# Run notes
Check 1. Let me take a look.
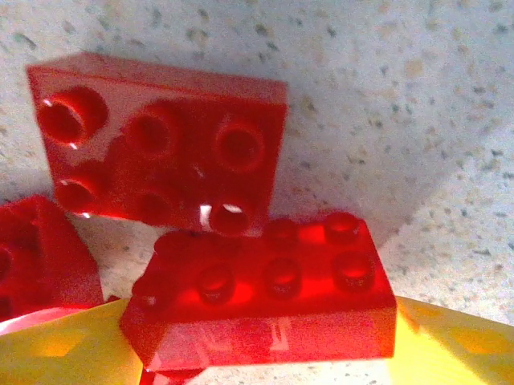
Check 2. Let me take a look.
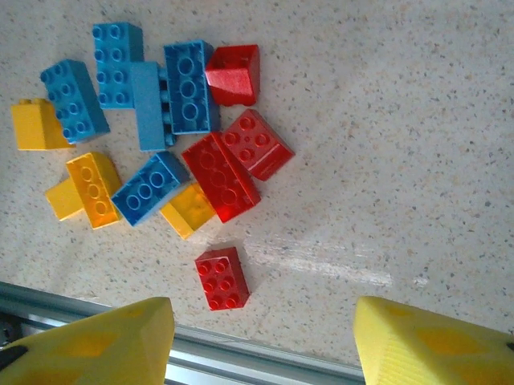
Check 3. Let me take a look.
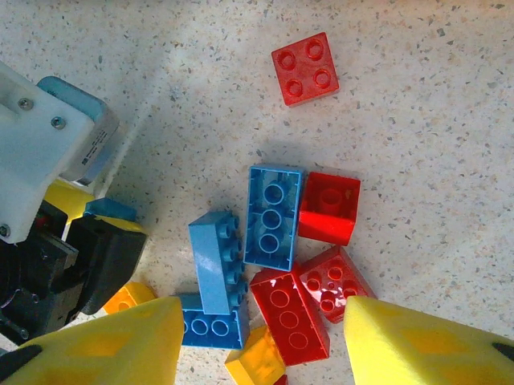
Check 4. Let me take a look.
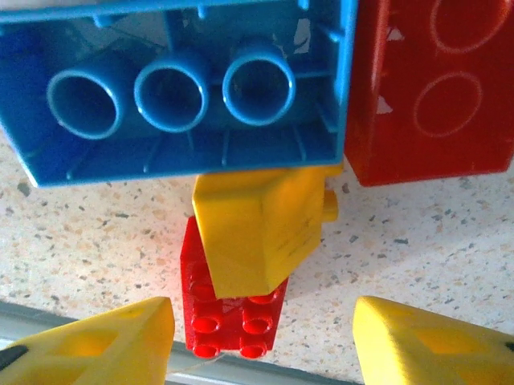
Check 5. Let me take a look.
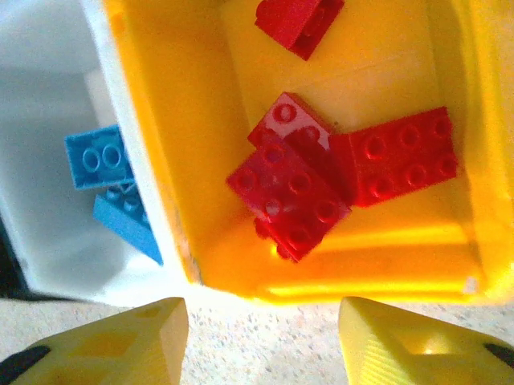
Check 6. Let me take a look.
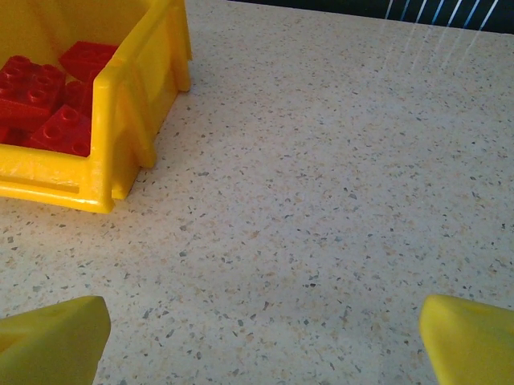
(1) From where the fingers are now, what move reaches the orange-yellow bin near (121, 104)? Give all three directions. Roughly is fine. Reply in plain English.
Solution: Move the gripper 75 millimetres left, 42 millimetres up and 104 millimetres forward.
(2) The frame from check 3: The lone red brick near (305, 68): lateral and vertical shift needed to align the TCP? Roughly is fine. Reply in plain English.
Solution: Just 25 millimetres right and 59 millimetres up.
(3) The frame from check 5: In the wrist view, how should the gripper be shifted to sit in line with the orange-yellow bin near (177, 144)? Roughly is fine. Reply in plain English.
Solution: Correction is 34 millimetres left and 34 millimetres up.
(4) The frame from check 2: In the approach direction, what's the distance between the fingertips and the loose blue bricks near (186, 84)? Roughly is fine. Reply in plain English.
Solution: 176 millimetres or so.
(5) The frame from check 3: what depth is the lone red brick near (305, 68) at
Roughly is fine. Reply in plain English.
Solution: It's 176 millimetres away.
